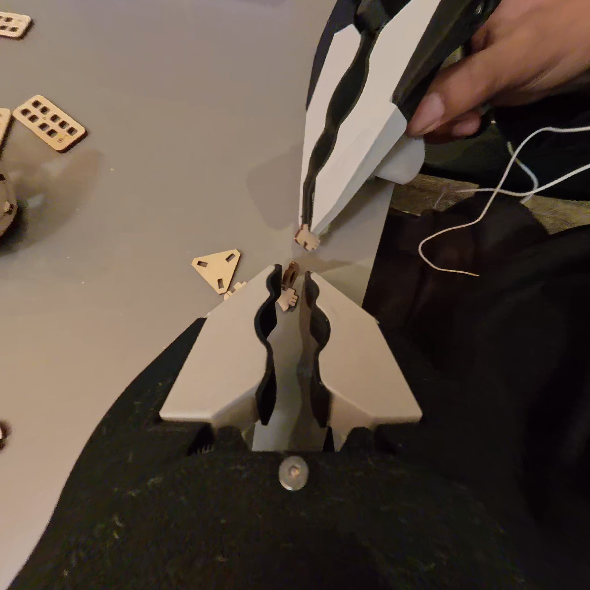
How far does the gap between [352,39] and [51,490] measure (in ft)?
0.878

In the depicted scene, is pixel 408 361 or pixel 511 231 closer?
pixel 408 361

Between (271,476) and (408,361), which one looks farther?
(408,361)

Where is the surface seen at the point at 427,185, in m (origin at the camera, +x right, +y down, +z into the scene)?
(0.226, -0.186, 0.436)

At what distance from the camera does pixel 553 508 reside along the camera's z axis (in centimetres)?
10.1

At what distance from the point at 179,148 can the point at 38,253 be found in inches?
4.45

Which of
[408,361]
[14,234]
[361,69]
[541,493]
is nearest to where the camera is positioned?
[408,361]

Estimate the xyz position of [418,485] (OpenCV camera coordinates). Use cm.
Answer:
(2.3, 3.6, 4.8)

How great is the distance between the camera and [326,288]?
0.115m

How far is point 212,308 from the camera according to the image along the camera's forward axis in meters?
0.155

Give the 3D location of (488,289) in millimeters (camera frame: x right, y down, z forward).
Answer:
(123, -3, 162)

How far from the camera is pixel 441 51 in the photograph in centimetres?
9.5

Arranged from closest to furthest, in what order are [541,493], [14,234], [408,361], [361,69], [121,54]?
1. [408,361]
2. [541,493]
3. [361,69]
4. [14,234]
5. [121,54]

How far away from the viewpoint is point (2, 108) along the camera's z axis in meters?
0.192

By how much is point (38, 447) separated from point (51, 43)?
0.301 m

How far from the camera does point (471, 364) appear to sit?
0.140 metres

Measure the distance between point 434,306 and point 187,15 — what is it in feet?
1.028

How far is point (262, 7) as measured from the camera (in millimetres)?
227

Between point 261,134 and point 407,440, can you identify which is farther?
point 261,134

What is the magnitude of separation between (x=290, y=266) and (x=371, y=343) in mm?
84

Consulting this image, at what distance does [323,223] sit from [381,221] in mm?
55

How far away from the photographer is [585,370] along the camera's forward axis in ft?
0.363

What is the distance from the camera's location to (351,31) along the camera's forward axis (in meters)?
0.128
